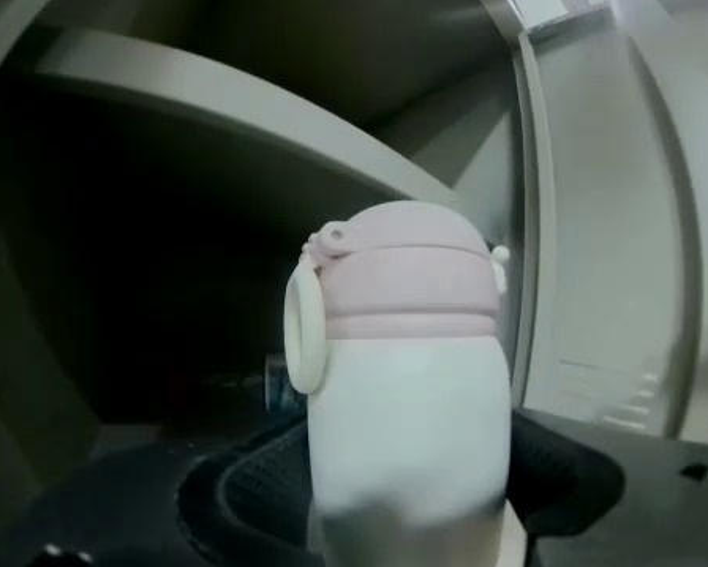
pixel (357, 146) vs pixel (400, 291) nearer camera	pixel (400, 291)
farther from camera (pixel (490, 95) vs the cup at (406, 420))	pixel (490, 95)
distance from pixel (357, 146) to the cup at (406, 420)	11 centimeters
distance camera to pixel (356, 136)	10 centimeters
